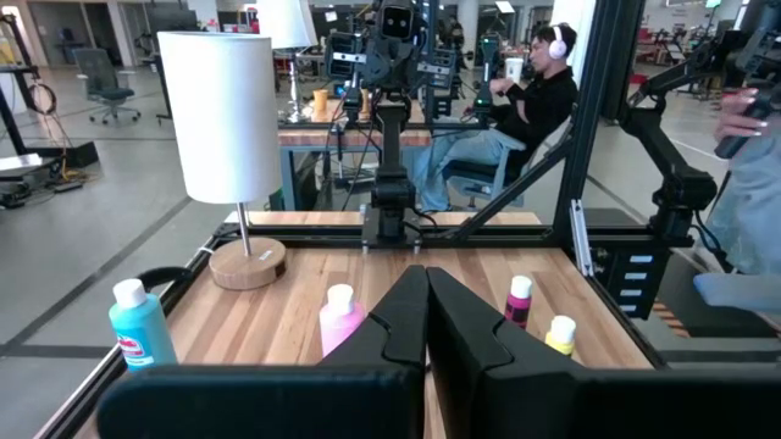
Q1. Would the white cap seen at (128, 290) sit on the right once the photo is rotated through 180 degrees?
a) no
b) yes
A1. b

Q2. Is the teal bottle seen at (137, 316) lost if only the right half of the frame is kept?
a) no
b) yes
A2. b

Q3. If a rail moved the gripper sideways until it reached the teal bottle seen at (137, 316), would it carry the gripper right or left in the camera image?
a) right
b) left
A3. b

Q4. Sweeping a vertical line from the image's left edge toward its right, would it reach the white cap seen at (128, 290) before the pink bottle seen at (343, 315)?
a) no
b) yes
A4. b

